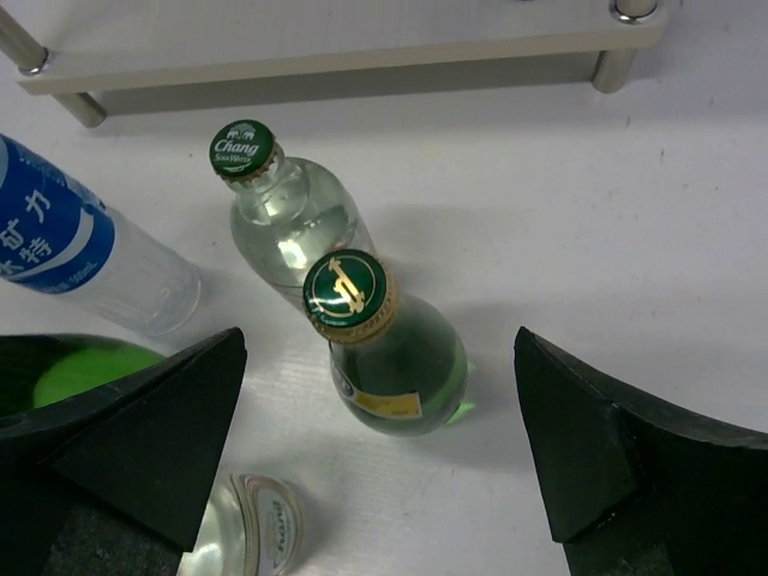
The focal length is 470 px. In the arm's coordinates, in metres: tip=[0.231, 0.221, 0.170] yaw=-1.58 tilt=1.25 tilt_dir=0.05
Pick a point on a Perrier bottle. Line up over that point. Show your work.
Perrier bottle: at (399, 357)
Spot straight below the gripper: (377, 343)
Error right in the picture: about 0.002 m
Error up in the picture: about 0.001 m
Picture right, in the arm's axes = (cos(yaw), sin(yaw)) = (cos(-1.58), sin(-1.58)) = (-0.009, -1.000)
Picture up, in the arm's axes = (-sin(yaw), cos(yaw)) = (1.000, -0.009)
Move = error right * picture right + error up * picture up = 0.002 * (-0.009, -1.000) + 0.001 * (1.000, -0.009) = (0.001, -0.002) m
Goal = tip + move = (0.231, 0.221) + (0.001, -0.002) = (0.232, 0.219) m
Distance to move = sqrt(0.001^2 + (-0.002)^2) = 0.002 m
Lined up already (within 0.02 m)? 0.002 < 0.02, so yes
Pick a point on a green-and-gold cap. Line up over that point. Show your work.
Green-and-gold cap: at (351, 288)
Spot straight below the gripper: (377, 343)
Error right in the picture: about -0.004 m
Error up in the picture: about 0.012 m
Picture right, in the arm's axes = (cos(yaw), sin(yaw)) = (cos(-1.58), sin(-1.58)) = (-0.009, -1.000)
Picture up, in the arm's axes = (-sin(yaw), cos(yaw)) = (1.000, -0.009)
Move = error right * picture right + error up * picture up = -0.004 * (-0.009, -1.000) + 0.012 * (1.000, -0.009) = (0.012, 0.004) m
Goal = tip + move = (0.231, 0.221) + (0.012, 0.004) = (0.243, 0.225) m
Distance to move = sqrt(0.012^2 + 0.004^2) = 0.013 m
Lined up already (within 0.02 m)? 0.013 < 0.02, so yes
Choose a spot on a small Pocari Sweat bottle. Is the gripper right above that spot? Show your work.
Small Pocari Sweat bottle: at (67, 246)
Spot straight below the gripper: (377, 343)
Error right in the picture: about -0.176 m
Error up in the picture: about 0.068 m
Picture right, in the arm's axes = (cos(yaw), sin(yaw)) = (cos(-1.58), sin(-1.58)) = (-0.009, -1.000)
Picture up, in the arm's axes = (-sin(yaw), cos(yaw)) = (1.000, -0.009)
Move = error right * picture right + error up * picture up = -0.176 * (-0.009, -1.000) + 0.068 * (1.000, -0.009) = (0.070, 0.175) m
Goal = tip + move = (0.231, 0.221) + (0.070, 0.175) = (0.301, 0.396) m
Distance to move = sqrt(0.070^2 + 0.175^2) = 0.188 m
Lined up (within 0.02 m)? 0.188 >= 0.02, so no
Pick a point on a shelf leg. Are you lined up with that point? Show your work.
Shelf leg: at (19, 47)
Spot straight below the gripper: (377, 343)
Error right in the picture: about -0.306 m
Error up in the picture: about 0.265 m
Picture right, in the arm's axes = (cos(yaw), sin(yaw)) = (cos(-1.58), sin(-1.58)) = (-0.009, -1.000)
Picture up, in the arm's axes = (-sin(yaw), cos(yaw)) = (1.000, -0.009)
Move = error right * picture right + error up * picture up = -0.306 * (-0.009, -1.000) + 0.265 * (1.000, -0.009) = (0.268, 0.304) m
Goal = tip + move = (0.231, 0.221) + (0.268, 0.304) = (0.499, 0.525) m
Distance to move = sqrt(0.268^2 + 0.304^2) = 0.405 m
Lined up (within 0.02 m)? 0.405 >= 0.02, so no
